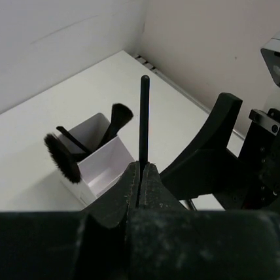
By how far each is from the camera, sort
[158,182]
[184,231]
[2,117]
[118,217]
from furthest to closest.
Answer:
[2,117] > [158,182] > [118,217] > [184,231]

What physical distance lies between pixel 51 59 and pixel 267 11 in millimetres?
472

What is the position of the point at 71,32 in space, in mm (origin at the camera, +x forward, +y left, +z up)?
(552, 147, 230)

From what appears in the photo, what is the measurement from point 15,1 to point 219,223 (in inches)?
19.45

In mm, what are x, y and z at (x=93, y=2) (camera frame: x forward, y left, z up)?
(543, 99, 291)

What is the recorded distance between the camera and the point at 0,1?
15.64 inches

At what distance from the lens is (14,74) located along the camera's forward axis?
51.1cm

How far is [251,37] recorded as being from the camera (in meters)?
0.567

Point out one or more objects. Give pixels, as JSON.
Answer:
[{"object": "thin black stick", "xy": [144, 116]}]

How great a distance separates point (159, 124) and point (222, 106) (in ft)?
1.363

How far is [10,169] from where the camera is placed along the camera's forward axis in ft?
1.603

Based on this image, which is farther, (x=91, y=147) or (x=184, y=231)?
(x=91, y=147)

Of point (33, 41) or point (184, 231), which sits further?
point (33, 41)

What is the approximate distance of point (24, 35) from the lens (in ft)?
1.537

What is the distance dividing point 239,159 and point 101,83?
505 mm

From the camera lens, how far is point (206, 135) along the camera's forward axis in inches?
8.72

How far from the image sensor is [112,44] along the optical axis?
27.58 inches

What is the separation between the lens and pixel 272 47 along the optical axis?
0.166 metres
